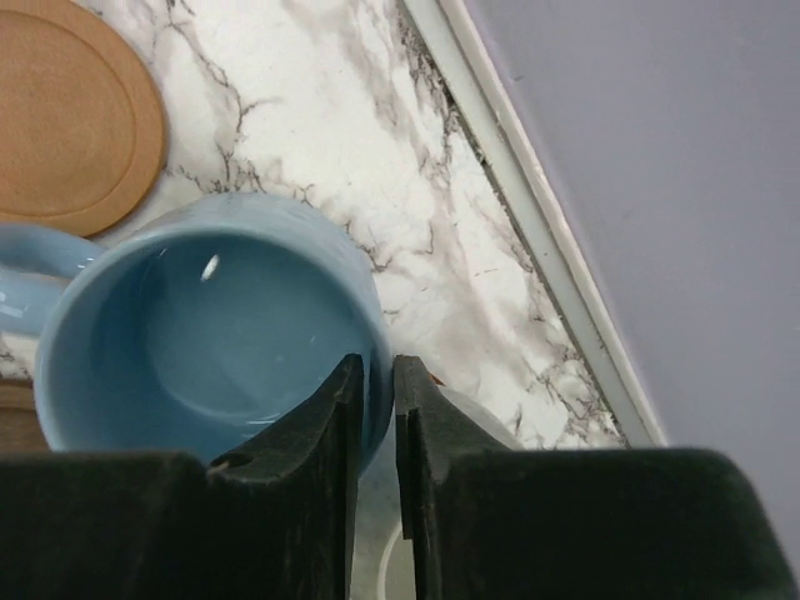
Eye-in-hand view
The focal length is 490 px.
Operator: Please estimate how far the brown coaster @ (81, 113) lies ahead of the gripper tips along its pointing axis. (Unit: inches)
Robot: 3.6 inches
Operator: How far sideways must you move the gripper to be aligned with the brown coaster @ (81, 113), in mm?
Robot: left by 112 millimeters
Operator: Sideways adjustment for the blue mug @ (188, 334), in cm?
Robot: left by 6.6 centimeters
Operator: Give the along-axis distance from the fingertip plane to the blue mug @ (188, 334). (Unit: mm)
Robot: 19 millimeters
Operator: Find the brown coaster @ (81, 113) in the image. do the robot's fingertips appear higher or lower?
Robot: lower
